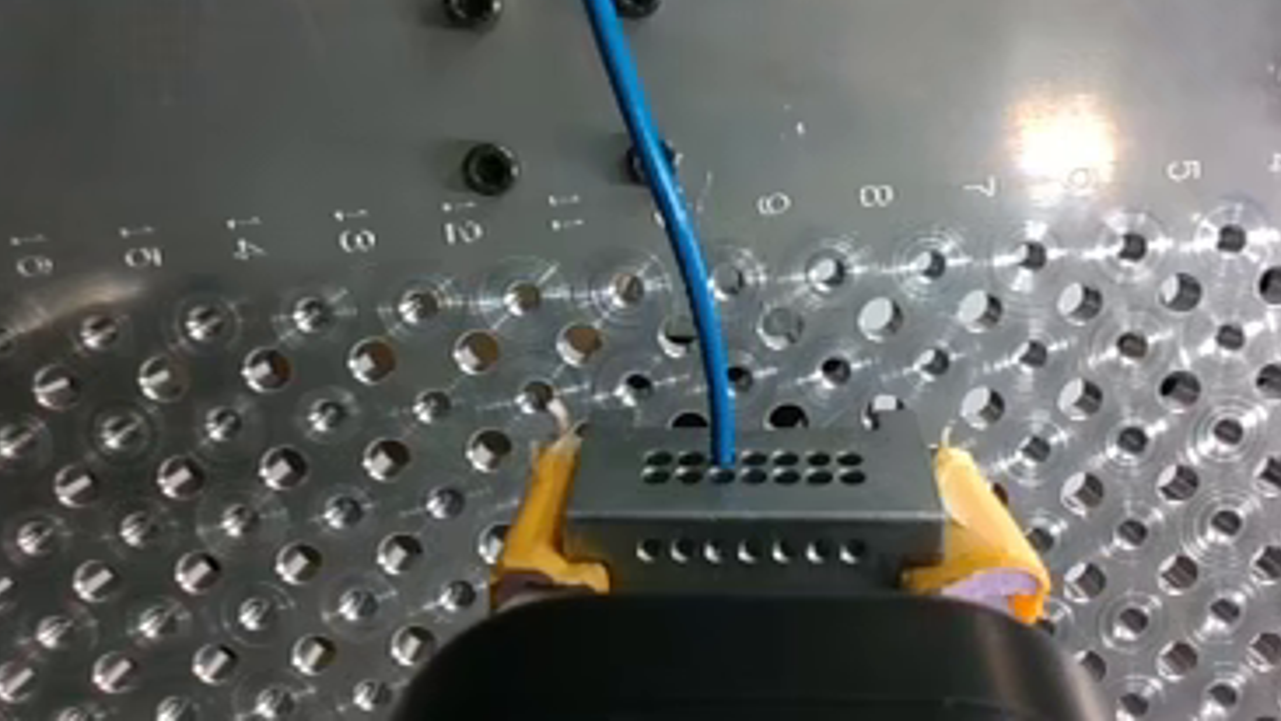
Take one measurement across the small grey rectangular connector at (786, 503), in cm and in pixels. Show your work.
Real span: about 4.0 cm
Opposite edges: (567, 509), (938, 500)
Span in the image = sqrt((938 - 567)^2 + (509 - 500)^2) = 371 px
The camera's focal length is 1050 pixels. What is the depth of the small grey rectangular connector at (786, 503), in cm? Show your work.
Distance = focal length * real span / span in the image = 1050 * 4.0 / 371 = 11.3 cm
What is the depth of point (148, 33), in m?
0.19
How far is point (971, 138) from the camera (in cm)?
20.4
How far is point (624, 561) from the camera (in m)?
0.12
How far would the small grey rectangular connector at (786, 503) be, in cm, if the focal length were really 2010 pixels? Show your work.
Distance = focal length * real span / span in the image = 2010 * 4.0 / 371 = 21.7 cm
